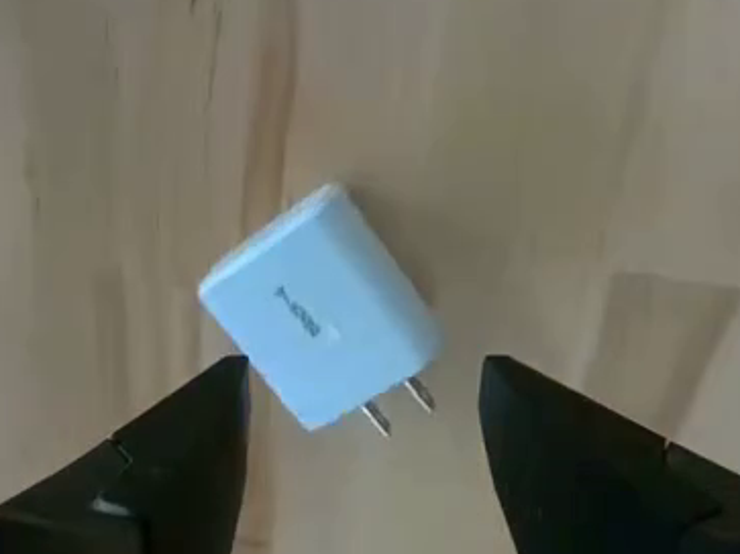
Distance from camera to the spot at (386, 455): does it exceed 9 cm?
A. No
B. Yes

B

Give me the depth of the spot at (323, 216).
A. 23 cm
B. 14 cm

B

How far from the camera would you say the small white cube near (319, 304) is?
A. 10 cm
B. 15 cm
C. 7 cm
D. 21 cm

B

